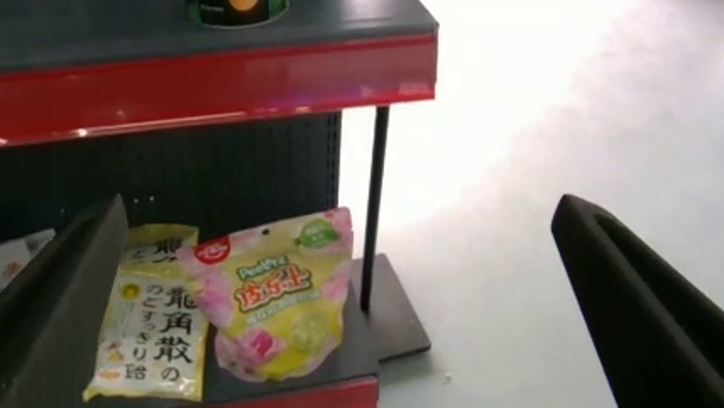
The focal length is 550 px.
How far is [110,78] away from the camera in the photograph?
0.305 metres

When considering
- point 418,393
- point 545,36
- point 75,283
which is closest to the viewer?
point 75,283

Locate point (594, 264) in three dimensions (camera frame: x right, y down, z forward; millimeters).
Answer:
(45, 12, 113)

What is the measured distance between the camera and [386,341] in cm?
125.6

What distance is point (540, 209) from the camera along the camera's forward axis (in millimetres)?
1647

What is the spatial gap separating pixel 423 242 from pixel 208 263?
1.047m

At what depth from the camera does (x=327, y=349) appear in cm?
64.2

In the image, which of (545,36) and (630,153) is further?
(545,36)

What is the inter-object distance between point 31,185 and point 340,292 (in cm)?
44.1

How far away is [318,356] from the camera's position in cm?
63.6

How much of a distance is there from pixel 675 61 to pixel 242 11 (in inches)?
93.23

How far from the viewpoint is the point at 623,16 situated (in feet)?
8.388

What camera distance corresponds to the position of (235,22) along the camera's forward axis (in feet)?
1.102

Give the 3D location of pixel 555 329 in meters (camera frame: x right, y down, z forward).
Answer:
(0.447, 0.293, 1.340)

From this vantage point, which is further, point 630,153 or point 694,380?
point 630,153

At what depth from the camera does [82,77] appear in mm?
301

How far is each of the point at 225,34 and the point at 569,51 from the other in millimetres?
2219

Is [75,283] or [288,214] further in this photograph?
[288,214]

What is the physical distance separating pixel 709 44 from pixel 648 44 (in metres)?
0.238

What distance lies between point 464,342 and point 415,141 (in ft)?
2.488

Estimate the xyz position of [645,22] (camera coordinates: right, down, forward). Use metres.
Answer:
(1.169, -0.750, 2.511)

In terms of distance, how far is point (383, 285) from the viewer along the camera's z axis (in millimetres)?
1369

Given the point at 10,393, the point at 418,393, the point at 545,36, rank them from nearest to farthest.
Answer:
the point at 10,393 < the point at 418,393 < the point at 545,36
